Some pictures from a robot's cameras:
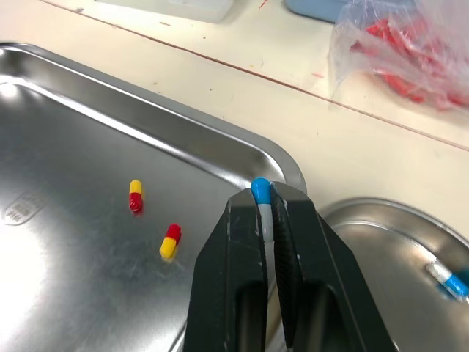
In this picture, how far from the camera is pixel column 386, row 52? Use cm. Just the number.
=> 25.6
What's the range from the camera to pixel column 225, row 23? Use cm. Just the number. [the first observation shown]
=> 33.4
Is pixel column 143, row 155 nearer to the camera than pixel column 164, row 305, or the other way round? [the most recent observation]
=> pixel column 164, row 305
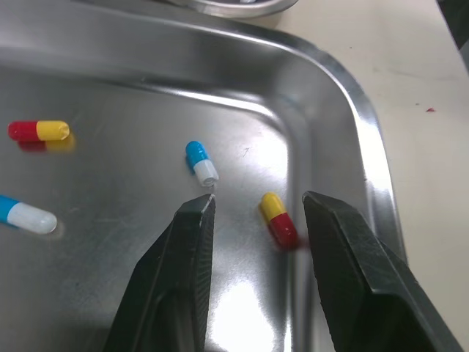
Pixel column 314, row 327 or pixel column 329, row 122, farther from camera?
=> pixel column 329, row 122
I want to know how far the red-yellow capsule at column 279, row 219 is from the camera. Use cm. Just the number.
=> 10.7
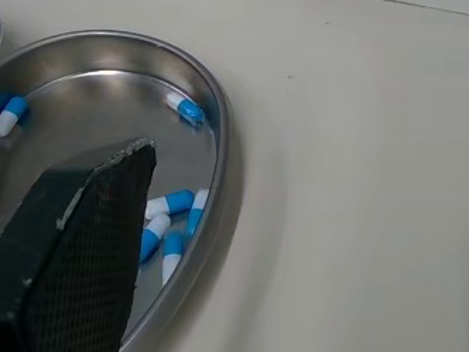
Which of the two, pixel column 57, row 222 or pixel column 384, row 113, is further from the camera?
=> pixel column 384, row 113
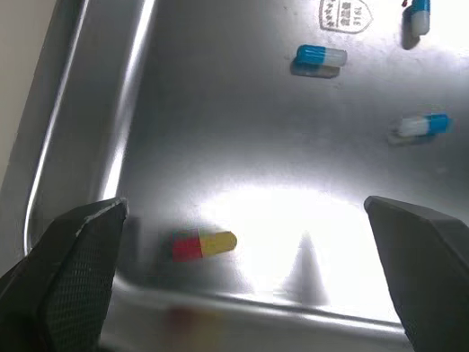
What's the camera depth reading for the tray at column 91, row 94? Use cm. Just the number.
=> 12.4
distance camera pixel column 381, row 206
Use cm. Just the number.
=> 9.5
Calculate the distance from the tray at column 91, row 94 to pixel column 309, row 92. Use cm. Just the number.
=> 8.3
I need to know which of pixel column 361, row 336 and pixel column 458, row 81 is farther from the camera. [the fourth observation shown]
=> pixel column 458, row 81
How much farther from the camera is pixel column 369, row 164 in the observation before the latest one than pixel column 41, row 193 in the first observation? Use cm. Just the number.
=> 5.0
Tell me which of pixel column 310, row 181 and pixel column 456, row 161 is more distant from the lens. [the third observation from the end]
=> pixel column 456, row 161
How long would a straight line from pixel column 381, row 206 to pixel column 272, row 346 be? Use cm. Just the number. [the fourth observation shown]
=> 5.3
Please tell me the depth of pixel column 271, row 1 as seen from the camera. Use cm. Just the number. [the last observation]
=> 15.1
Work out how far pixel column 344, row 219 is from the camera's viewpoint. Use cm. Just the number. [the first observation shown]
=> 16.8
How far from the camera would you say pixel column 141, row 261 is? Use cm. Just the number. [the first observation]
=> 16.0
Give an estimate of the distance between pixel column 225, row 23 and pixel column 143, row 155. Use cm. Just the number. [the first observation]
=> 21.5
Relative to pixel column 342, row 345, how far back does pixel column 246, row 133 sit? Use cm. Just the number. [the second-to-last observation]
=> 6.0
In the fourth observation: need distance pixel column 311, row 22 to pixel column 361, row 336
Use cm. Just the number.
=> 12.2
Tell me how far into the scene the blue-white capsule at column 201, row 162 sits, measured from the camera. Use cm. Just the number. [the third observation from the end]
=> 11.3
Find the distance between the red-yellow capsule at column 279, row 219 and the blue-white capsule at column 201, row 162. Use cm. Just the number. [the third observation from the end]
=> 3.7
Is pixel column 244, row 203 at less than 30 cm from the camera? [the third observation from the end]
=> Yes
